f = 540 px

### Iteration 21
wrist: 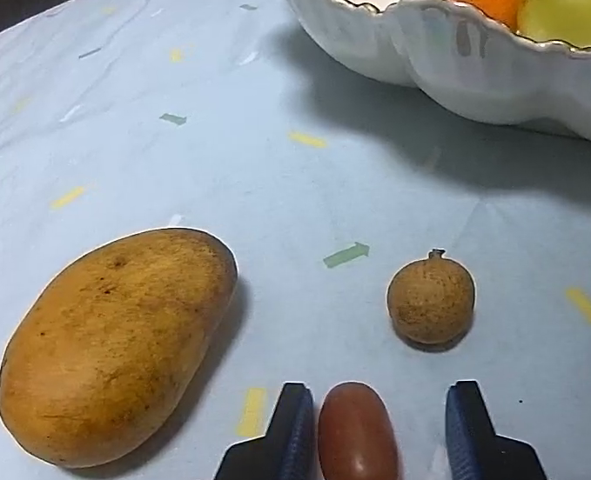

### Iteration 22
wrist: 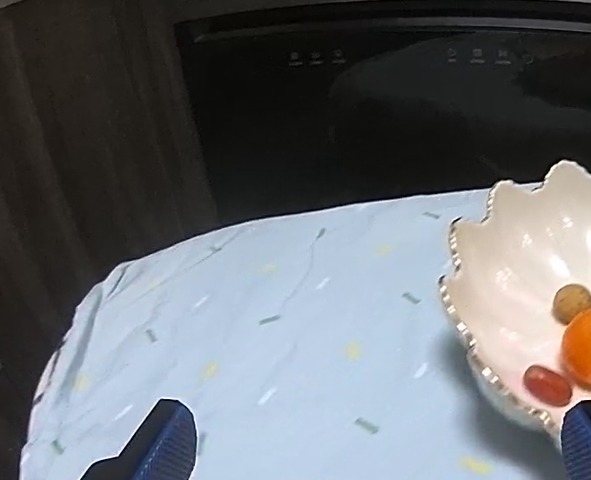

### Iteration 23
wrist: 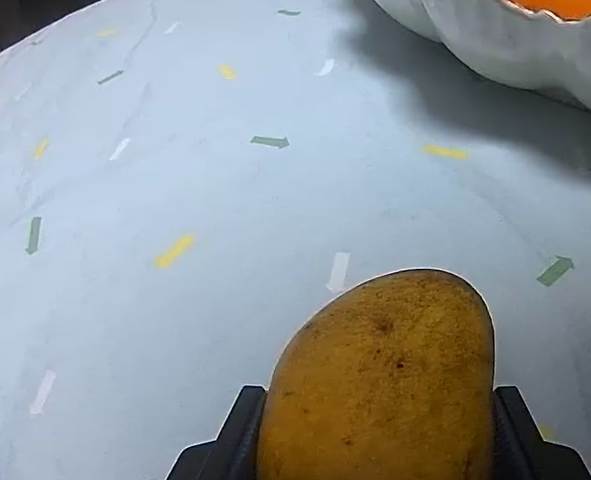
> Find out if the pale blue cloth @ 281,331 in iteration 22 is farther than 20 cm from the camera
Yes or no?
Yes
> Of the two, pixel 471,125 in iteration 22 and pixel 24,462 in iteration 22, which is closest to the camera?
Pixel 24,462 in iteration 22, I think.

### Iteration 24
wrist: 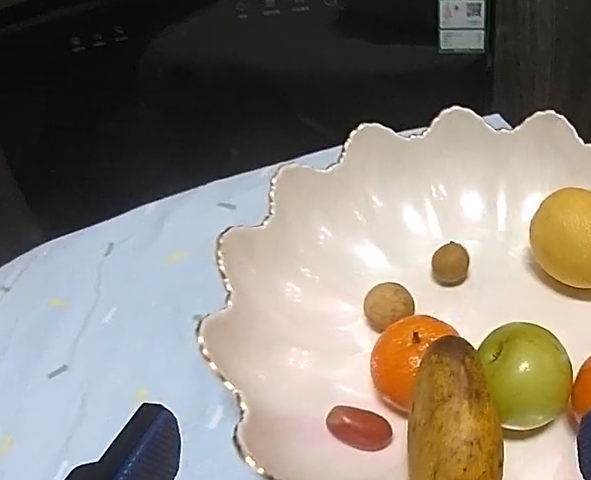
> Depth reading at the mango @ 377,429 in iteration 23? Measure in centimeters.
I'd estimate 8.7 cm.
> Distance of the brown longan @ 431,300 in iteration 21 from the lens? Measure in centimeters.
Close to 12.5 cm.
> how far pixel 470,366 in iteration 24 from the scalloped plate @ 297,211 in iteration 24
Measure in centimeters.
Close to 14.8 cm.
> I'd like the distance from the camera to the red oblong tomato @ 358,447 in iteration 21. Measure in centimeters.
Maybe 10.7 cm.
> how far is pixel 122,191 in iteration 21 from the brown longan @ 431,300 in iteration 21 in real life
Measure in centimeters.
It comes to 12.9 cm.
